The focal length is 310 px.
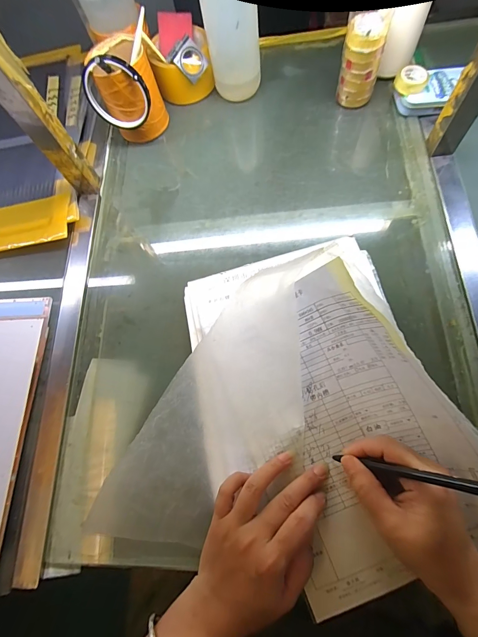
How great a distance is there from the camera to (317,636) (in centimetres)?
36.0

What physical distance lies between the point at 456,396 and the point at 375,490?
0.498 feet

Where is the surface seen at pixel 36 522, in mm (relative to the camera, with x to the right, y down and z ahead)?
(-214, 216, 327)

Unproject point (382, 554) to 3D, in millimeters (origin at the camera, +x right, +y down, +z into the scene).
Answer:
(132, 217, 284)

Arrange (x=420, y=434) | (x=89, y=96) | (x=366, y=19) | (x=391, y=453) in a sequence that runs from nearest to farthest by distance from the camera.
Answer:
1. (x=391, y=453)
2. (x=420, y=434)
3. (x=366, y=19)
4. (x=89, y=96)

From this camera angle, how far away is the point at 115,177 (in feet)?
1.560

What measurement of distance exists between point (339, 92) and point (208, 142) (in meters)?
0.204

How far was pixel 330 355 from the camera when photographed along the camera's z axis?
1.068ft

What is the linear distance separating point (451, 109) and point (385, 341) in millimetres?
313

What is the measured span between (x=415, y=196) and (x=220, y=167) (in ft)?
0.889

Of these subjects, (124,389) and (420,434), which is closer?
(420,434)

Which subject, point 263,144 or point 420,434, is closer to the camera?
point 420,434

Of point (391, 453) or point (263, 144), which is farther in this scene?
point (263, 144)

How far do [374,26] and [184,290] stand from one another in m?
0.393

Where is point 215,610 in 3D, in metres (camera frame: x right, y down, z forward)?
(-0.019, 0.245, 0.259)

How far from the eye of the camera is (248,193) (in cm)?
43.6

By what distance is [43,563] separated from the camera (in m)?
0.317

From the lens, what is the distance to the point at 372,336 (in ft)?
0.931

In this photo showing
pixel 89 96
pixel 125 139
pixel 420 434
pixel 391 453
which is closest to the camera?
pixel 391 453

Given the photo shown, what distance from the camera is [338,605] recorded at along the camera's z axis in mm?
277

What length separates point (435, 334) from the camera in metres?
0.350

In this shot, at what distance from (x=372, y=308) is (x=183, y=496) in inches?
9.47

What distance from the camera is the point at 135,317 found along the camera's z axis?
394 millimetres
